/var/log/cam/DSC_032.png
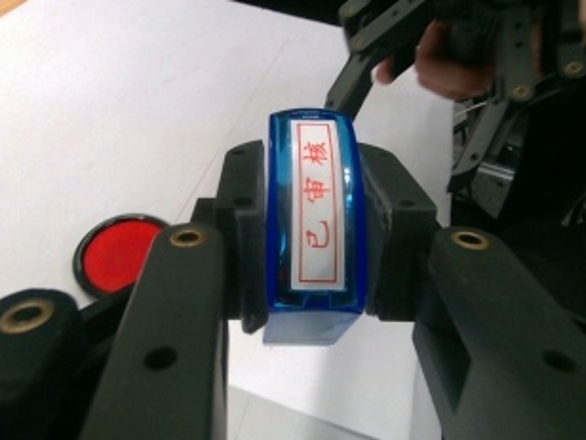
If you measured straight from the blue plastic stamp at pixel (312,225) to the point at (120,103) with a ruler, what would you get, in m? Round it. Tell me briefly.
Estimated: 0.34 metres.
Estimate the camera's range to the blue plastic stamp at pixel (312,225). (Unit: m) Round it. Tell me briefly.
Maybe 0.09 metres.
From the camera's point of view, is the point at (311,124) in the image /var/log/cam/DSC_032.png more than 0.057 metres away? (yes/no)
yes
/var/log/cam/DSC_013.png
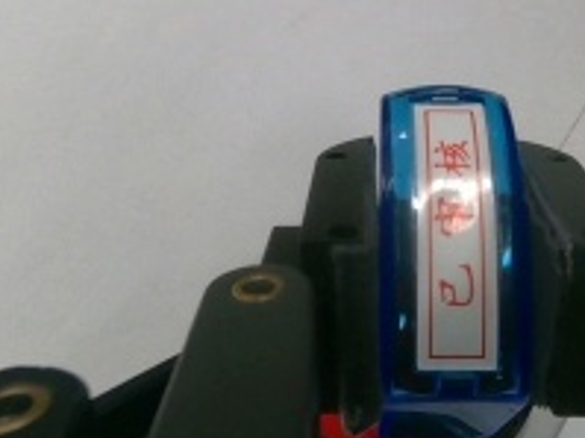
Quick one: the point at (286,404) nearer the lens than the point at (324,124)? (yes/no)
yes
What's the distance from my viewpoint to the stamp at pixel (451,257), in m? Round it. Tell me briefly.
Approximately 0.09 metres.
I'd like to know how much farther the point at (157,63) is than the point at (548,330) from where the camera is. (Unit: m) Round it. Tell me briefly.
Estimated 0.11 metres.
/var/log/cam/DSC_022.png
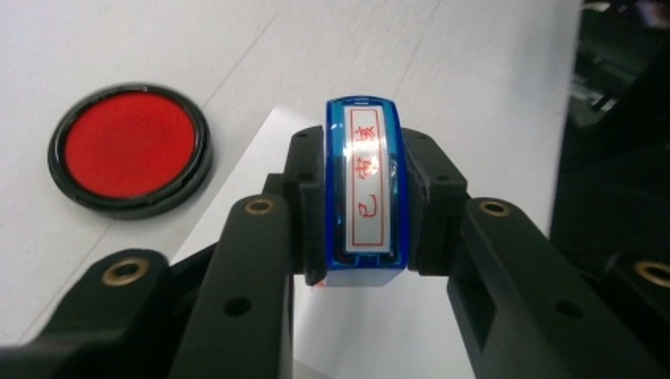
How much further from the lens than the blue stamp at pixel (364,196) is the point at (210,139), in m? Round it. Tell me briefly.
Estimated 0.08 metres.
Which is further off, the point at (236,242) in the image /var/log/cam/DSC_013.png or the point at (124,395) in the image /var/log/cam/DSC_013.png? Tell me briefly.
Farther: the point at (236,242) in the image /var/log/cam/DSC_013.png
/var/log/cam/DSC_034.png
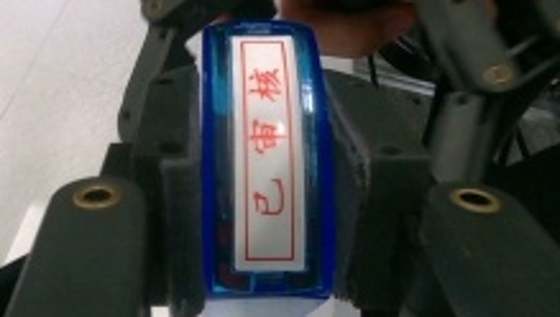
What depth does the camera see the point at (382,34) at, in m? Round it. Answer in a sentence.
The point at (382,34) sits about 0.20 metres away.
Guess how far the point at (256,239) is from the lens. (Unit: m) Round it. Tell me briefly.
Maybe 0.10 metres.
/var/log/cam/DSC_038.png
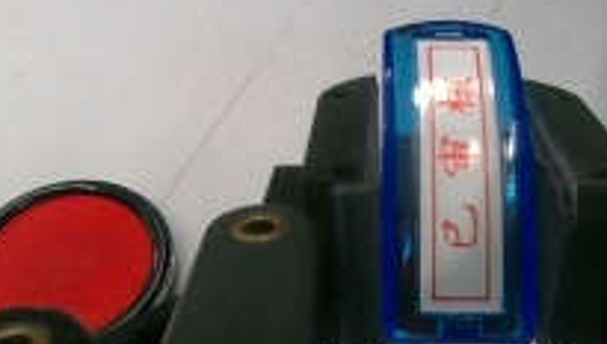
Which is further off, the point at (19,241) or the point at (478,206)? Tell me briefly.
The point at (19,241), by depth.
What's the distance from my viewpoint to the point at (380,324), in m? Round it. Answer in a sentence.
I'd say 0.09 metres.
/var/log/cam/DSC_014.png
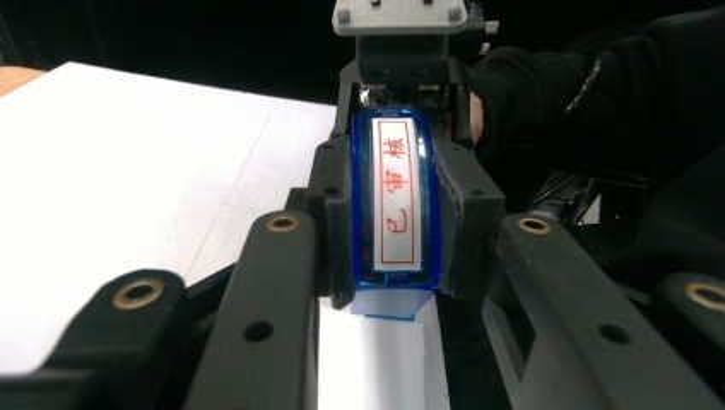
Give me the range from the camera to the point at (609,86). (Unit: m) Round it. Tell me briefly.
Roughly 0.35 metres.
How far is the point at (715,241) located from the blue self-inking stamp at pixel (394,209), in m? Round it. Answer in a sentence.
It's about 0.28 metres.
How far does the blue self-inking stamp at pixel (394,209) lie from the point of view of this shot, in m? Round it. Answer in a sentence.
The depth is 0.10 metres.
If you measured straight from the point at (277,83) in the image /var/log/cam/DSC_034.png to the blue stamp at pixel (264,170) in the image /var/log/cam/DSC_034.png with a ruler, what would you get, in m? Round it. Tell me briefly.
0.02 metres
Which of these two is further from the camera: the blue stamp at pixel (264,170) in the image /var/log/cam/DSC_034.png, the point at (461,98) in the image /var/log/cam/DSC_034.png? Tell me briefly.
The point at (461,98) in the image /var/log/cam/DSC_034.png.
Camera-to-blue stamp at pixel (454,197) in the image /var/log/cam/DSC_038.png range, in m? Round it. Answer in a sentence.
I'd say 0.09 metres.
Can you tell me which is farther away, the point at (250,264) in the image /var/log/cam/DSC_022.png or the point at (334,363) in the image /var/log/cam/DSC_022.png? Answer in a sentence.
My answer is the point at (334,363) in the image /var/log/cam/DSC_022.png.
